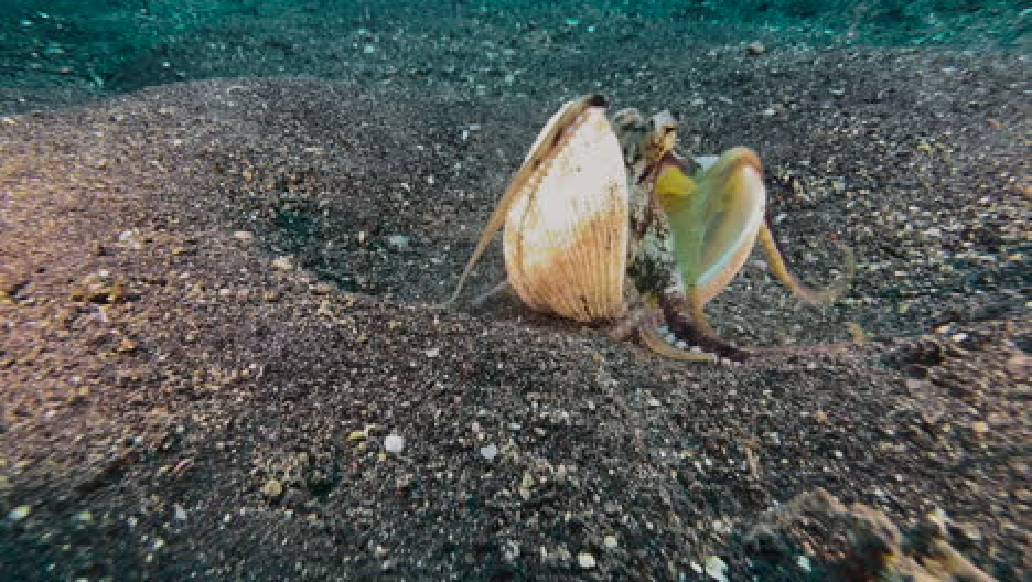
Give me the depth of the ribbed shell half at x=565, y=219.
A) 195 mm B) 139 mm C) 70 mm D) 99 mm
A)
For this image, determine the depth of the spot at pixel x=473, y=364.
A) 404 mm B) 199 mm
B)
What is the depth separation between the spot at pixel x=31, y=450 and the spot at pixel x=653, y=329, the farther of the two?
A) 37 mm B) 21 mm C) 66 mm D) 117 mm
C)
please estimate depth for the spot at pixel x=733, y=179
A) 437 mm B) 96 mm C) 204 mm D) 45 mm
C)
Checking: how far is the ribbed shell half at x=565, y=219 from the spot at pixel x=653, y=329?
A) 56 mm B) 28 mm C) 113 mm
A)
